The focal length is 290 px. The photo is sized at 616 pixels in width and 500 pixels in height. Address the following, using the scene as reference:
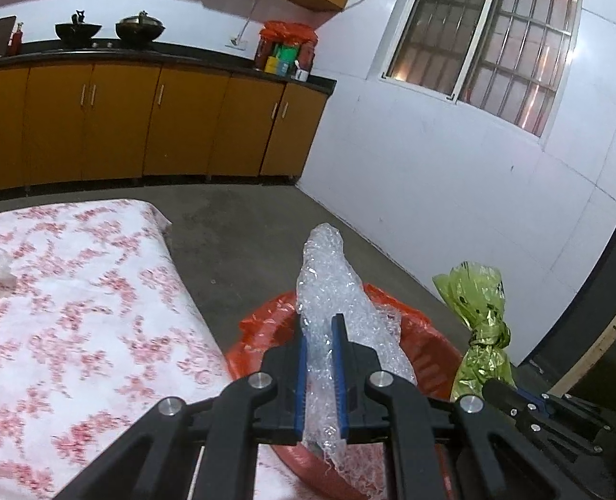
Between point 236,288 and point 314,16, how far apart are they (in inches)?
89.12

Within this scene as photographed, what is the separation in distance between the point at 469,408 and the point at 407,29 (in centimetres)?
216.7

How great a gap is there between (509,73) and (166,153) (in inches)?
79.47

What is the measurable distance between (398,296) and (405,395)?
139.0cm

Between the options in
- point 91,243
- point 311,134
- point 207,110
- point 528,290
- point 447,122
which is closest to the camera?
point 91,243

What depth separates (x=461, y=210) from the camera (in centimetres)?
131.9

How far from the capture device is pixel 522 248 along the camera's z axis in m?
1.089

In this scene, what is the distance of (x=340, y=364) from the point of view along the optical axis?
3.31 inches

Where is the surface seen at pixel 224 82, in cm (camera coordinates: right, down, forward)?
(-48.5, -95.3, 142.3)

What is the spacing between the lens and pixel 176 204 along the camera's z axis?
1481mm

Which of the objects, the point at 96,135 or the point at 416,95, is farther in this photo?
the point at 416,95

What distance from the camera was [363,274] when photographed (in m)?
1.451

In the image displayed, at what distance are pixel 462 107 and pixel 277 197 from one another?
1.306 m

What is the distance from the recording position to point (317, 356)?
105 millimetres

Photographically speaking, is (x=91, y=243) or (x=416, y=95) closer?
(x=91, y=243)

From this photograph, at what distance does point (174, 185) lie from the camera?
1.661 metres

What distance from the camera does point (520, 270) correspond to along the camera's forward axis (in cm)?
110.6

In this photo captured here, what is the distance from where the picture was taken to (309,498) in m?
0.154

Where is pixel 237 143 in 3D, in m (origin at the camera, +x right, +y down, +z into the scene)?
(-0.451, -0.672, 1.726)

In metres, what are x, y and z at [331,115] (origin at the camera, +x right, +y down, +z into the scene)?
(0.160, -0.945, 1.903)

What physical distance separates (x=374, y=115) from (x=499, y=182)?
2.844ft

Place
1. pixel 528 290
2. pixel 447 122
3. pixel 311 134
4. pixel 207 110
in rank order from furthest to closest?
pixel 311 134 > pixel 207 110 > pixel 447 122 > pixel 528 290

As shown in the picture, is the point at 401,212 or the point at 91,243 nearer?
the point at 91,243
